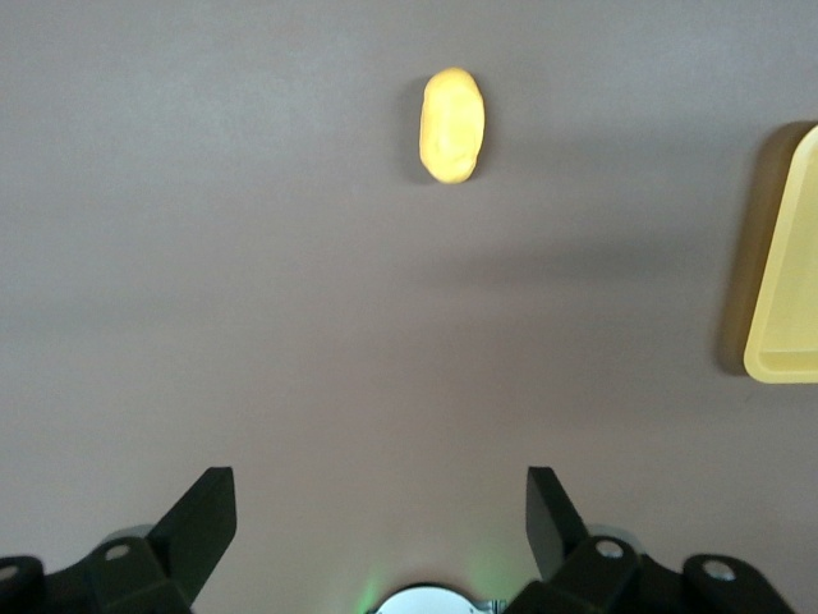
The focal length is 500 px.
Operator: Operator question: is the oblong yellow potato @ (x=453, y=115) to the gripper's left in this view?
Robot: No.
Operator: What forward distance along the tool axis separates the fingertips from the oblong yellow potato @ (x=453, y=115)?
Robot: Something like 0.238 m.
